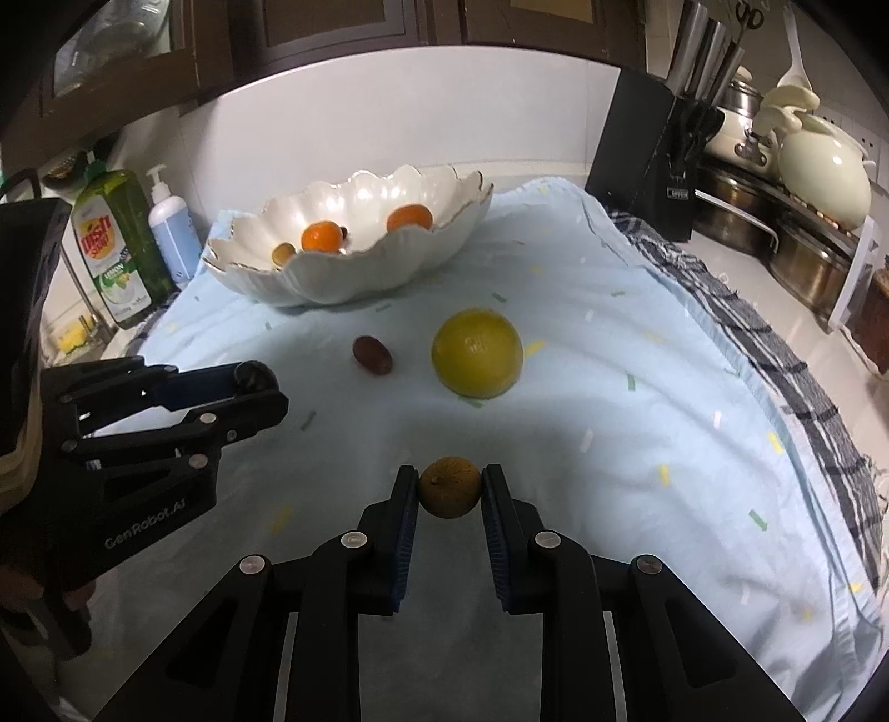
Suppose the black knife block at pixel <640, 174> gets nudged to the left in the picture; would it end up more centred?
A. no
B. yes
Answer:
B
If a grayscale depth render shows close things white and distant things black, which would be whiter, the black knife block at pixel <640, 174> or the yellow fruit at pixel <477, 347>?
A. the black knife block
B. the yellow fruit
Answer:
B
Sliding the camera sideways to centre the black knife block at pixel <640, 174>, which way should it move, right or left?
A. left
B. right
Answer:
B
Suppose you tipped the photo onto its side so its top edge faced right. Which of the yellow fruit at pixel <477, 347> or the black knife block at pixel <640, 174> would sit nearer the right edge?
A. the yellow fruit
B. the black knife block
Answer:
B
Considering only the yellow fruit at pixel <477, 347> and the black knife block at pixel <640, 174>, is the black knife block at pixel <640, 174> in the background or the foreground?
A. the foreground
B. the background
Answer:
B
